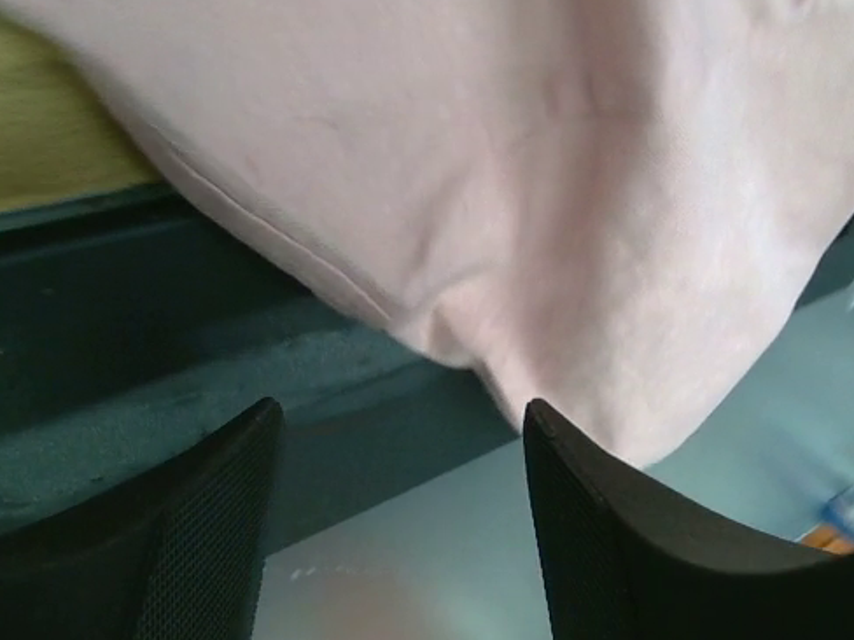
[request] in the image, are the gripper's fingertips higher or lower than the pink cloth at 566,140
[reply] lower
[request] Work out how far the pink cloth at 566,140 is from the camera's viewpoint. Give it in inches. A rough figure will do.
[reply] 6
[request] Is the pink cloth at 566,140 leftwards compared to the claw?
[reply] no
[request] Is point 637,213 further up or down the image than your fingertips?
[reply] up
